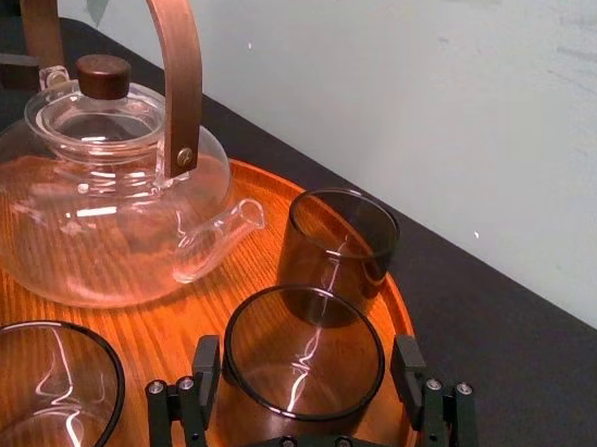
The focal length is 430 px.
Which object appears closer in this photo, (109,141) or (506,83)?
(109,141)

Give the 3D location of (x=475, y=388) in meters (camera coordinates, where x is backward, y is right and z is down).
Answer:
(-0.247, 0.102, 0.095)

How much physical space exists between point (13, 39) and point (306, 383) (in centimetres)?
62.5

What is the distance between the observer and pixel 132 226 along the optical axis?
207 mm

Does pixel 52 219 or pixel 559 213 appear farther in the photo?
pixel 559 213

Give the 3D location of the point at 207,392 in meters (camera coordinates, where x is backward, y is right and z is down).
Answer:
(-0.150, -0.032, 0.059)

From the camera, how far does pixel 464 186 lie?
1.140ft

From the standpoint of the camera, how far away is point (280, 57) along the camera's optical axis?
43.7cm

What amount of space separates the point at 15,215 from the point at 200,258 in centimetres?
9.0

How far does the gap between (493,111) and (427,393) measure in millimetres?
238

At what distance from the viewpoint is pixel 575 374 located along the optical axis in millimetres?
269

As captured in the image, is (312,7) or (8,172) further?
(312,7)

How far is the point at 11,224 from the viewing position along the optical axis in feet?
0.656

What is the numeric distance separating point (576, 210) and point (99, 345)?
30.6 cm

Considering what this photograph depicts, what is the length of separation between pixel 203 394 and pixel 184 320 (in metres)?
0.101

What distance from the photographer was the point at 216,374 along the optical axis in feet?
0.532

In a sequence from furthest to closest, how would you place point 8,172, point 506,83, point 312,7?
point 312,7
point 506,83
point 8,172

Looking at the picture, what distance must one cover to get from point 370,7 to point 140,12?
376 mm

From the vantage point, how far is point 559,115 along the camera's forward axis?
286 mm

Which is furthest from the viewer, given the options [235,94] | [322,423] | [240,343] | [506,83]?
[235,94]

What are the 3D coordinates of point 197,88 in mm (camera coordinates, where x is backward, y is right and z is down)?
(-185, -44, -59)

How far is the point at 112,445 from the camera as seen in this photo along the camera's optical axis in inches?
5.37

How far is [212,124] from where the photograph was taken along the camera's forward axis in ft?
1.523
